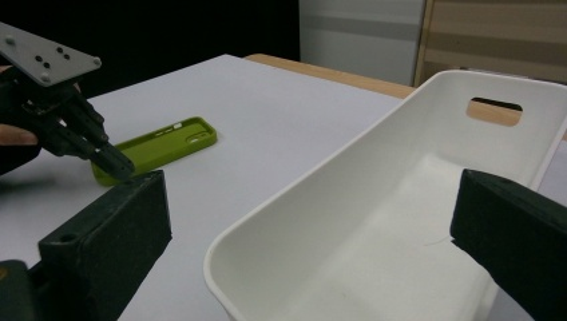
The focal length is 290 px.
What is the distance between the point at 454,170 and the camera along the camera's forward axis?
0.951ft

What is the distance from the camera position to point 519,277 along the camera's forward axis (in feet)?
0.233

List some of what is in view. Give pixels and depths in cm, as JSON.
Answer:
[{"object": "case", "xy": [166, 143], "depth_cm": 39.4}, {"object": "tray", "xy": [413, 114], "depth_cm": 24.7}]

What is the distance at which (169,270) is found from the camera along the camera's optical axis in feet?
0.755

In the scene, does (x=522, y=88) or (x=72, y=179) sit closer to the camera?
(x=522, y=88)

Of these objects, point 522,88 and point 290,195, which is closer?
point 290,195

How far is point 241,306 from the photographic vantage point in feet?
0.491

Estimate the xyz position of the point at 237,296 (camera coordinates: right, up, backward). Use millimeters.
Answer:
(-23, -69, -147)

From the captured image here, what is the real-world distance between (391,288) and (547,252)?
153 mm

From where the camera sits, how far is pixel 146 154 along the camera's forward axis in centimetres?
37.7

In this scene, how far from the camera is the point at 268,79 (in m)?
0.566

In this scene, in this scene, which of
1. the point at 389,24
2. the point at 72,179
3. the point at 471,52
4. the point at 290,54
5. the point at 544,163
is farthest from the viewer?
the point at 290,54

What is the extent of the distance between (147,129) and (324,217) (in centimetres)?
34.8

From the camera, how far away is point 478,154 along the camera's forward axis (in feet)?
0.918

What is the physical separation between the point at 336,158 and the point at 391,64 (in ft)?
5.029

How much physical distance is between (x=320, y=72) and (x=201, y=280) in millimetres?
502

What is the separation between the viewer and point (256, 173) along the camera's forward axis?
1.065 ft

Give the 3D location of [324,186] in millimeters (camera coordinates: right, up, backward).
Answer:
(25, -16, -180)
